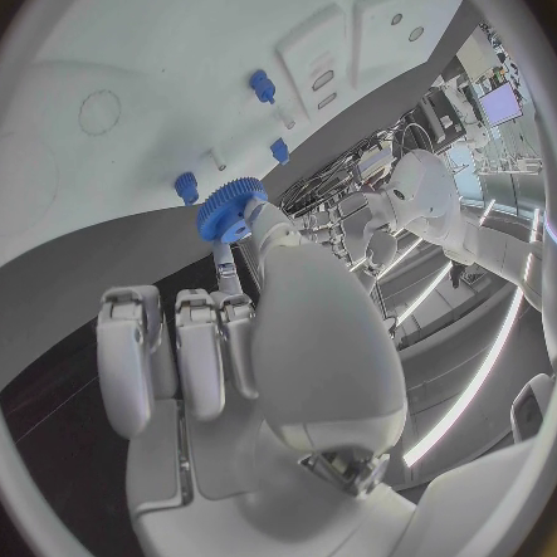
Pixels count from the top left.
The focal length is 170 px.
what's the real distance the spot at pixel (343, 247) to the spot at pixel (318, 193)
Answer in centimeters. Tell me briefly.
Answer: Best guess: 42.6cm.
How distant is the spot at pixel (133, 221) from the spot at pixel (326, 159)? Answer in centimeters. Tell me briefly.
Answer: About 47.0cm.
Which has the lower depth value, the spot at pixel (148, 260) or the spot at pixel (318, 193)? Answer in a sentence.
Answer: That would be the spot at pixel (148, 260).
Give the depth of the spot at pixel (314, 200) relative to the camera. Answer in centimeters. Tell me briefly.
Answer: Around 63.6cm.
